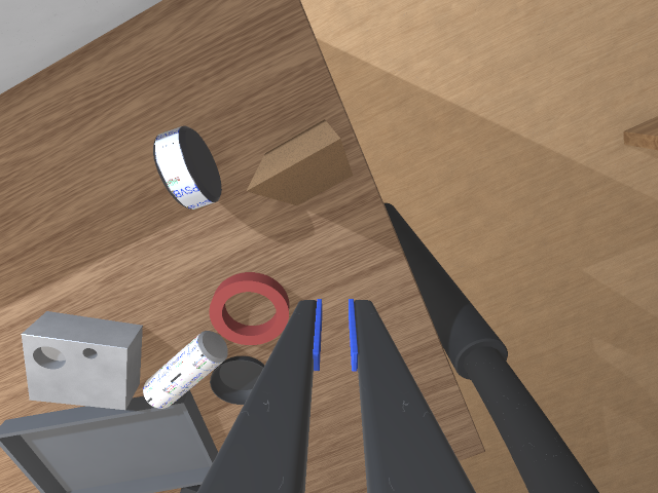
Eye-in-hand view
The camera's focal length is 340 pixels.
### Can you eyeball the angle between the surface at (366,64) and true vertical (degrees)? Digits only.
90

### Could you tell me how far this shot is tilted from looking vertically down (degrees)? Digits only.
25

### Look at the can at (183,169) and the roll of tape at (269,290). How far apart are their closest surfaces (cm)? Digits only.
11.7

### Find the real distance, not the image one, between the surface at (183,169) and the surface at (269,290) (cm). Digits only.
20.1

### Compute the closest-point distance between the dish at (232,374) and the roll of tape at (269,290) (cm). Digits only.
2.8

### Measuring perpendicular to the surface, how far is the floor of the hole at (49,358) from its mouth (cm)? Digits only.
1.6

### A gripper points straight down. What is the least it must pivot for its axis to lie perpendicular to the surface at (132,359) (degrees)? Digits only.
89

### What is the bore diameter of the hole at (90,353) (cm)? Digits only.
1.8

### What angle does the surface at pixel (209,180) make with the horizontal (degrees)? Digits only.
90

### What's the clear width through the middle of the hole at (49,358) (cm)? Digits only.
3.9

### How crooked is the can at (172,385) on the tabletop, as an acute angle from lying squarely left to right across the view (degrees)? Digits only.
42

